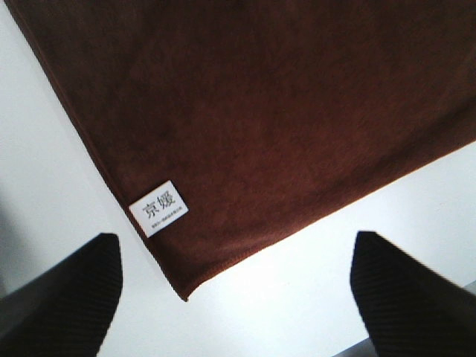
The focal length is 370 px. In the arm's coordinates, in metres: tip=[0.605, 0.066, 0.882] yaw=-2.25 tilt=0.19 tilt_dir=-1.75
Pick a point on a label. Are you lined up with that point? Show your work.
Label: pixel (158, 209)
Where the gripper would land: (198, 149)
Error right in the picture: about -0.030 m
Error up in the picture: about -0.044 m
Picture right, in the arm's axes = (cos(yaw), sin(yaw)) = (cos(-2.25), sin(-2.25)) = (-0.628, -0.778)
Picture up, in the arm's axes = (-sin(yaw), cos(yaw)) = (0.778, -0.628)
Move = error right * picture right + error up * picture up = -0.030 * (-0.628, -0.778) + (-0.044) * (0.778, -0.628) = (-0.015, 0.051) m
Goal = tip + move = (0.605, 0.066) + (-0.015, 0.051) = (0.590, 0.117) m
Length of the move = sqrt((-0.015)^2 + 0.051^2) = 0.053 m
Lined up (within 0.02 m)? 0.053 >= 0.02, so no
